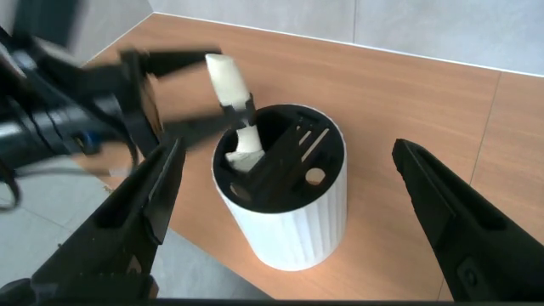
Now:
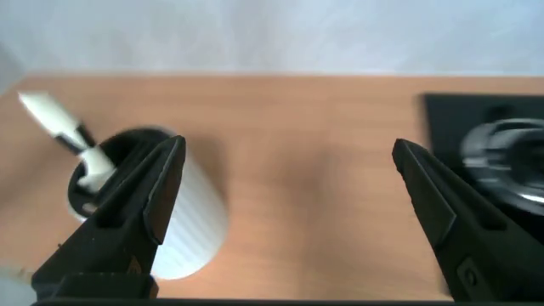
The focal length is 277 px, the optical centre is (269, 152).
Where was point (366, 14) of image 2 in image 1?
out of view
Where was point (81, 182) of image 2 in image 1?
[227, 158]
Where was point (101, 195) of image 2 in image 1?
[251, 176]
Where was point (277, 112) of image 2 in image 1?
[418, 104]
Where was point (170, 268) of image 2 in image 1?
[285, 262]
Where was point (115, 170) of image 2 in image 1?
[262, 152]
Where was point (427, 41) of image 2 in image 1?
out of view
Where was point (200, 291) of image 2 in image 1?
[305, 291]
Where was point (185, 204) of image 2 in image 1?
[331, 210]
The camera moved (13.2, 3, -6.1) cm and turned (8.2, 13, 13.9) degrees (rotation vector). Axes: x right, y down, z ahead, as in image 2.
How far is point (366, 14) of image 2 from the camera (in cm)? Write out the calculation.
In image 1: out of view, so can't triangulate
Estimated depth ≈ 59.3 cm
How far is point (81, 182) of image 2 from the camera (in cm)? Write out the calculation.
In image 1: (227, 158)
Lens distortion: small
With the camera's turn undone = (227, 158) rotated by (-8.2, -13, -13.9) degrees = (166, 218)
Shift in x = 166 - 81 = 85 px
Pixels from centre = 166 - 269 = -103 px
Depth = (focal length × move right - pixels from centre × move ahead) / shift = (277 × 13.2 - (-103) × (-6.1)) / 85 = (3656.4 - 628.3) / 85 = 3028.1 / 85 = 35.6 cm
